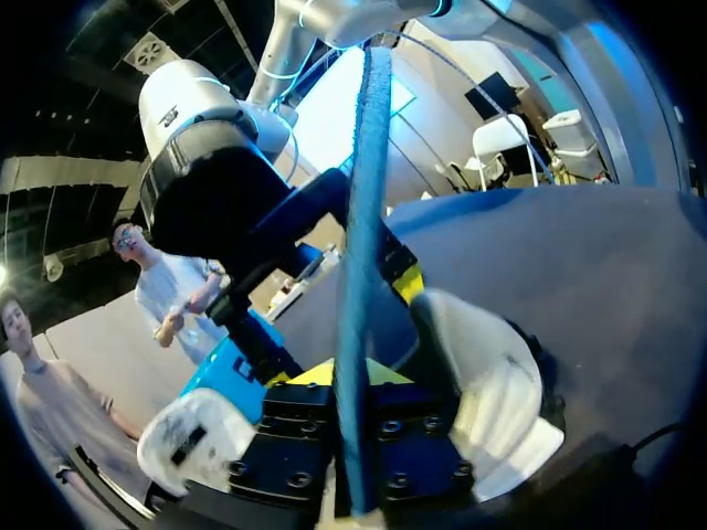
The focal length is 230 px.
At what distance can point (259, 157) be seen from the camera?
0.295 ft

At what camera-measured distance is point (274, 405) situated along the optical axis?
7.0cm

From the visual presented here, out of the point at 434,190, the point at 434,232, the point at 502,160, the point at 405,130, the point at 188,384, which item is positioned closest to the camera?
the point at 434,232

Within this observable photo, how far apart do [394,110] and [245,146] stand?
1782mm

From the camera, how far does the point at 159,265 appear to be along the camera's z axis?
856 millimetres

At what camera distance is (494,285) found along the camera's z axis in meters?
0.226

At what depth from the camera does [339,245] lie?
2370 mm

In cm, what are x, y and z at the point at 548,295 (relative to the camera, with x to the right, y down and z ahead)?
(17.8, 2.3, 15.5)

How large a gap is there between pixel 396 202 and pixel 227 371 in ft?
6.769

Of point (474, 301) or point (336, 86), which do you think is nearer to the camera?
point (474, 301)

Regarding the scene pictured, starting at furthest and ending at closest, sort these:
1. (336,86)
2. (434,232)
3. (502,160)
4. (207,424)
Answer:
1. (502,160)
2. (336,86)
3. (434,232)
4. (207,424)

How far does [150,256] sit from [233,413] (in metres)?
1.177

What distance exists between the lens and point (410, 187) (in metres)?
2.078

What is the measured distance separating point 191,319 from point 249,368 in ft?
2.152

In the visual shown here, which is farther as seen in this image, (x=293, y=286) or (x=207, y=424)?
(x=293, y=286)

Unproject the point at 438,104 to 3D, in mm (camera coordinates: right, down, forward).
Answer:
(870, -1674, 1799)

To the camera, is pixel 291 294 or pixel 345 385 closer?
pixel 345 385

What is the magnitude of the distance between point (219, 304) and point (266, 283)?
8.454 ft

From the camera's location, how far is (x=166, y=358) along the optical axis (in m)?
1.425

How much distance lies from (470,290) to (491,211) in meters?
0.184

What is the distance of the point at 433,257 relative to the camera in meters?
0.390

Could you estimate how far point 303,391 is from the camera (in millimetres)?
80

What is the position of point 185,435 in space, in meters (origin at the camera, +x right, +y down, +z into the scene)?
(-0.099, 0.099, 0.085)
